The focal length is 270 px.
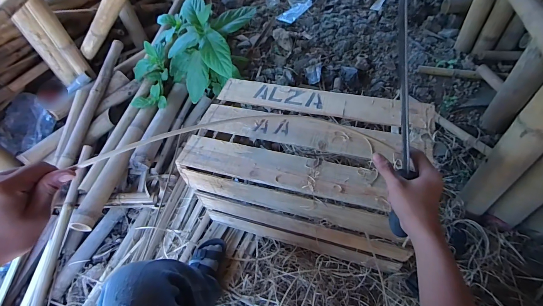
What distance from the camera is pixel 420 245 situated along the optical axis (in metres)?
0.375

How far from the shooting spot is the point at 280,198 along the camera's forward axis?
2.123 feet

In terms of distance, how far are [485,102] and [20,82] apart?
208.0 centimetres

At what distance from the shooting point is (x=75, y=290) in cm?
88.2

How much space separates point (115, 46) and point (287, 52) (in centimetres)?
87.8

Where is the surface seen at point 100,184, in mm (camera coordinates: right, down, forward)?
(-591, 108, 932)

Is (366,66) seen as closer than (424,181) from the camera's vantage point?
No

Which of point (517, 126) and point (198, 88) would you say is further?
point (198, 88)

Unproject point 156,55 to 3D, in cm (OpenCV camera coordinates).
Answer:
(-52.4, -44.4, 123.0)

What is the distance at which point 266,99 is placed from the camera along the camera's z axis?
0.793m

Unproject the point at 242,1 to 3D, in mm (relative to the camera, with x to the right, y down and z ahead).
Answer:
(-202, -1038, 1867)

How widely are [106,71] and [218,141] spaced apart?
910mm

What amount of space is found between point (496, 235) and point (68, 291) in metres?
1.318

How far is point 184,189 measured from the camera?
1.031m

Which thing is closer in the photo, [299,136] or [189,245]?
[299,136]

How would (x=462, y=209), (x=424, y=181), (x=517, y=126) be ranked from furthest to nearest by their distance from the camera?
1. (x=462, y=209)
2. (x=517, y=126)
3. (x=424, y=181)

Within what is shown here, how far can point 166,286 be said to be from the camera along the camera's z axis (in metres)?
0.426

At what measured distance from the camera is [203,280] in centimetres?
69.8

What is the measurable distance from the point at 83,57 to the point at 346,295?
1437 mm

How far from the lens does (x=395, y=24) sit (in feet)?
5.245

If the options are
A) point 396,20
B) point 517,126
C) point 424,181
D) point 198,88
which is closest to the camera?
point 424,181

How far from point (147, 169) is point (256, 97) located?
0.542m

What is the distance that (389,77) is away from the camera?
1.343 meters
